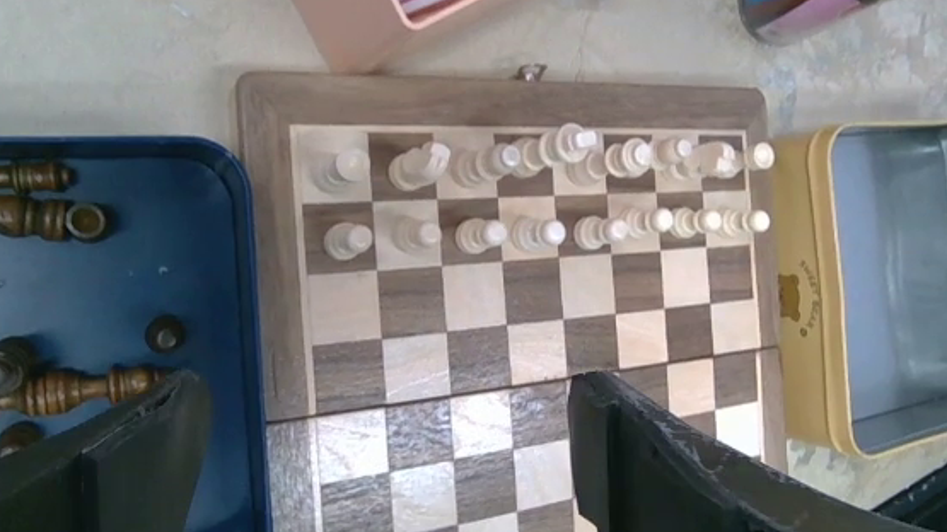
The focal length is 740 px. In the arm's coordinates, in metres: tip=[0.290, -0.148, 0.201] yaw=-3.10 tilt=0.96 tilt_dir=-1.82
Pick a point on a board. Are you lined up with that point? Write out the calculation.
Board: pixel (504, 360)
Spot straight below the gripper: (263, 352)
Gap right in the image ≈ 0.110 m
Gap up in the image ≈ -0.006 m
Image right, in the arm's axes = (cos(yaw), sin(yaw)) = (cos(-3.10), sin(-3.10)) = (-0.999, -0.042)
Image up, in the arm's axes = (-sin(yaw), cos(yaw)) = (0.042, -0.999)
Move = gap right × image right + gap up × image up = 0.110 × (-0.999, -0.042) + (-0.006) × (0.042, -0.999) = (-0.110, 0.001) m
Target = tip + move = (0.290, -0.148) + (-0.110, 0.001) = (0.180, -0.147) m
Length of the move = √((-0.110)² + 0.001²) = 0.110 m
Lined up (within 0.02 m)? 0.110 ≥ 0.02, so no
